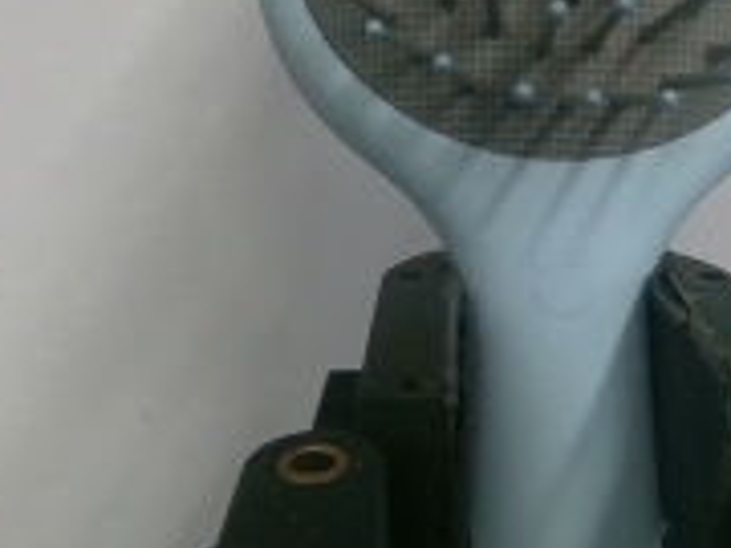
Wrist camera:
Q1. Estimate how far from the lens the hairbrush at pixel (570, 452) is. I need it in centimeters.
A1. Estimated at 8.3 centimeters.

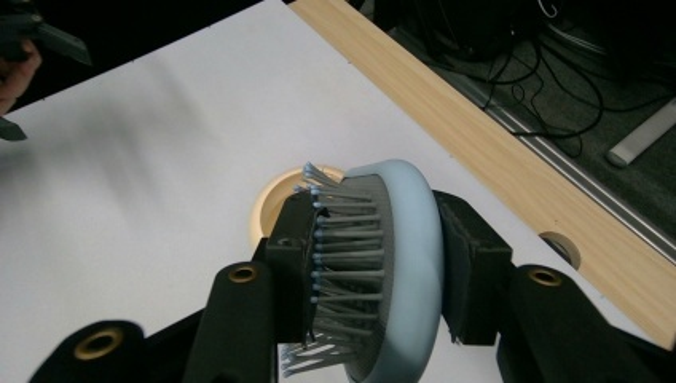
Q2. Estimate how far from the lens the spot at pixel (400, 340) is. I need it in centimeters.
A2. Estimated at 7.8 centimeters.

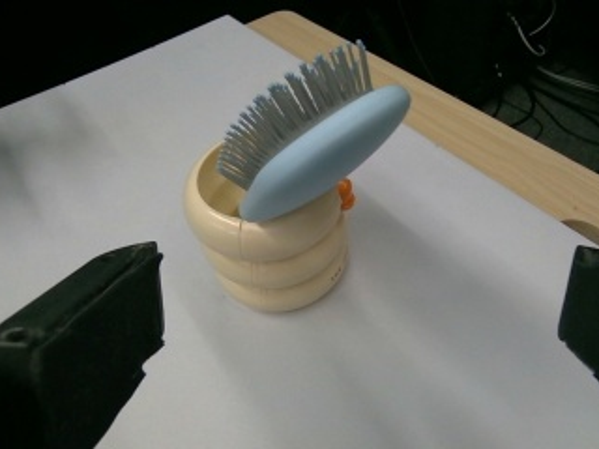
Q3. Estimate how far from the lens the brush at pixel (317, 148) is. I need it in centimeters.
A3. Estimated at 14.5 centimeters.

